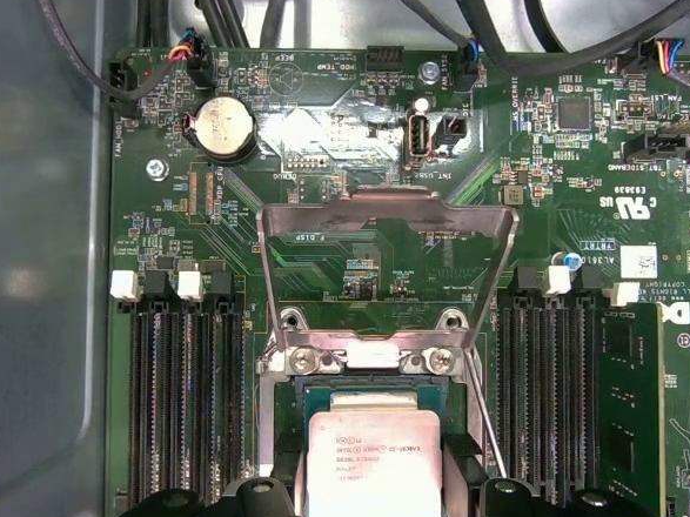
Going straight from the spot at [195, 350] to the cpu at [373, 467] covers 0.070m.
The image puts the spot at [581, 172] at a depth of 0.166m.
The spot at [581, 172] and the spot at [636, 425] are 0.086m apart.
